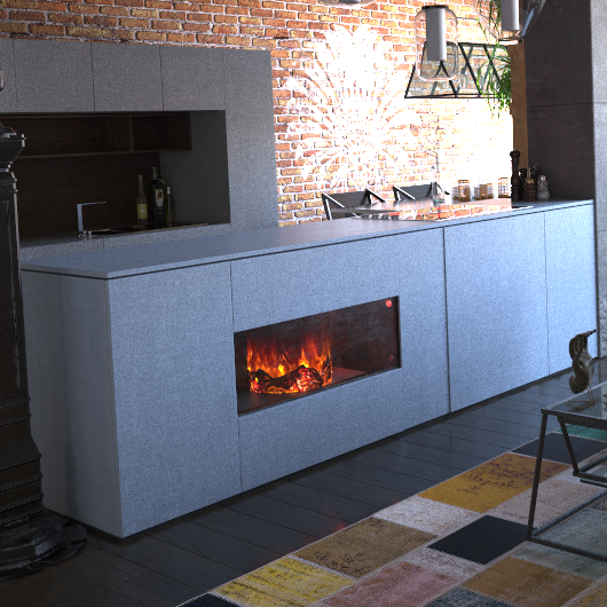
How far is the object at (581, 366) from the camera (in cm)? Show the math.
Edges: (581, 333), (579, 393)
Physical span ≈ 17.6 cm
Apparent span = √((581 − 579)² + (393 − 333)²) = 60 px
Focal length ≈ 1020 px
Distance from the camera = focal length × physical span ÷ apparent span = 1020 × 17.6 ÷ 60 = 299.2 cm
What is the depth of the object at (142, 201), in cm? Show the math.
Edges: (140, 174), (142, 227)
Physical span ≈ 34.2 cm
Apparent span = √((142 − 140)² + (227 − 174)²) = 53 px
Distance from the camera = focal length × physical span ÷ apparent span = 1020 × 34.2 ÷ 53 = 658.2 cm
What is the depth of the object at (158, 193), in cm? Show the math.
Edges: (157, 167), (156, 228)
Physical span ≈ 40.3 cm
Apparent span = √((157 − 156)² + (228 − 167)²) = 61 px
Distance from the camera = focal length × physical span ÷ apparent span = 1020 × 40.3 ÷ 61 = 673.9 cm
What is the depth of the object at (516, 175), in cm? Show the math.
Edges: (515, 150), (517, 200)
Physical span ≈ 27.2 cm
Apparent span = √((517 − 515)² + (200 − 150)²) = 50 px
Distance from the camera = focal length × physical span ÷ apparent span = 1020 × 27.2 ÷ 50 = 554.9 cm
